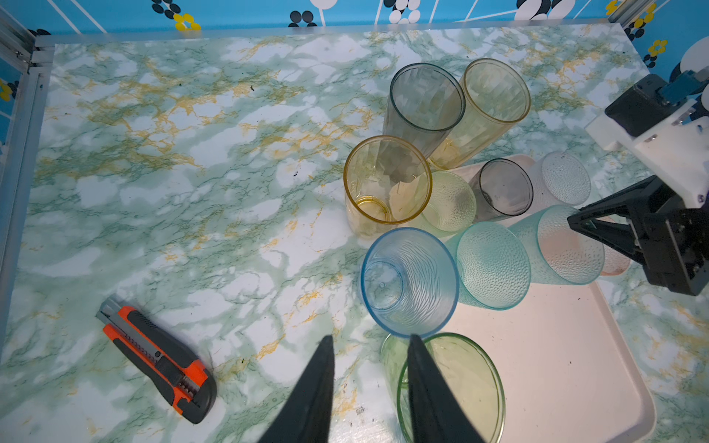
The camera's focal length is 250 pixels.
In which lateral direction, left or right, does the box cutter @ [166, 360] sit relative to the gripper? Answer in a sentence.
Relative to the gripper, the box cutter @ [166, 360] is on the left.
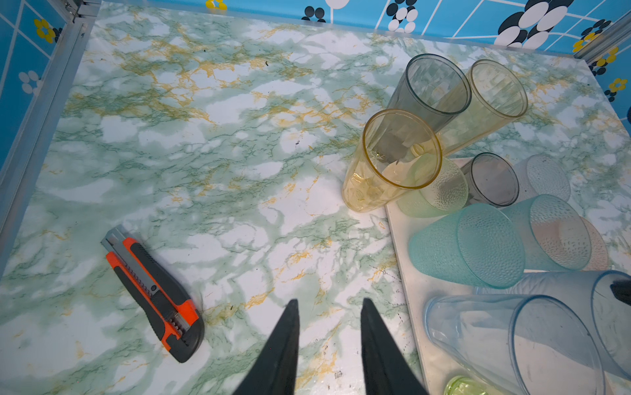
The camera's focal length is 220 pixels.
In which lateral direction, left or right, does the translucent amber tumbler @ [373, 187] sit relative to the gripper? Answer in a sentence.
Relative to the gripper, the translucent amber tumbler @ [373, 187] is on the right.
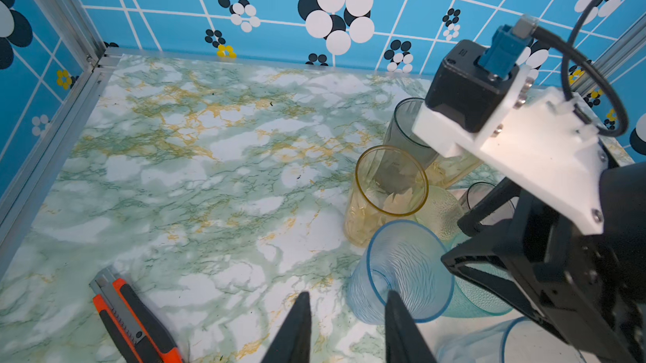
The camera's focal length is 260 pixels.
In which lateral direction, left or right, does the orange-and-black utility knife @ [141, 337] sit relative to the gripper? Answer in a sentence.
Relative to the gripper, the orange-and-black utility knife @ [141, 337] is on the left.
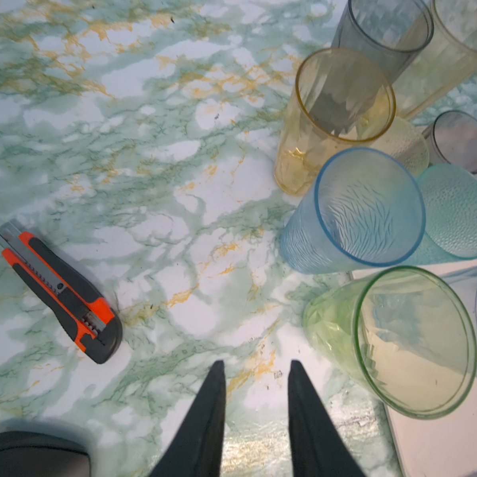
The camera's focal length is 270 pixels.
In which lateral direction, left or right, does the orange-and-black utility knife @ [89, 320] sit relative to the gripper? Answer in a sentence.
Relative to the gripper, the orange-and-black utility knife @ [89, 320] is on the left.
